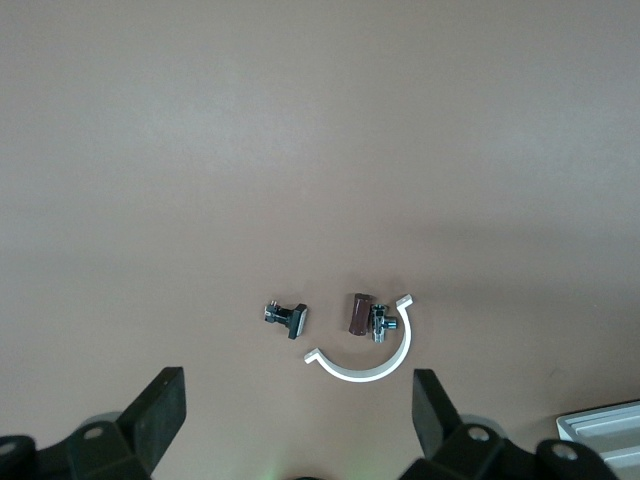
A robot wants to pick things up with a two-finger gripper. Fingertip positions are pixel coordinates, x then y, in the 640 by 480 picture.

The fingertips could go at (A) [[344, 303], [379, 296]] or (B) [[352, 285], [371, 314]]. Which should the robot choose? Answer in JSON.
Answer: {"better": "A", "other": "finger_hits_object"}

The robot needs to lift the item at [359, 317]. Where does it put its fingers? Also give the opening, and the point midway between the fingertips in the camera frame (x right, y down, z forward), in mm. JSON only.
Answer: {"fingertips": [[351, 296], [388, 336]], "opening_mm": 90, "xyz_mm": [75, 115, 621]}

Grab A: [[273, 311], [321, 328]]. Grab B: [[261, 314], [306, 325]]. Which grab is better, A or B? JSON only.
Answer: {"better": "B", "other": "finger_hits_object"}

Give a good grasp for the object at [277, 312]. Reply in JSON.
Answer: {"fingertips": [[263, 315], [309, 316]]}

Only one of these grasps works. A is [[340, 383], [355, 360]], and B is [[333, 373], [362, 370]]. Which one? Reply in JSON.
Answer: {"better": "A", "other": "finger_hits_object"}

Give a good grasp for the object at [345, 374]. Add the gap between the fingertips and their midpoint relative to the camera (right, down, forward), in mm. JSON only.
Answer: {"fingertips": [[364, 356], [386, 383]], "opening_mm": 61, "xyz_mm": [87, 208, 639]}

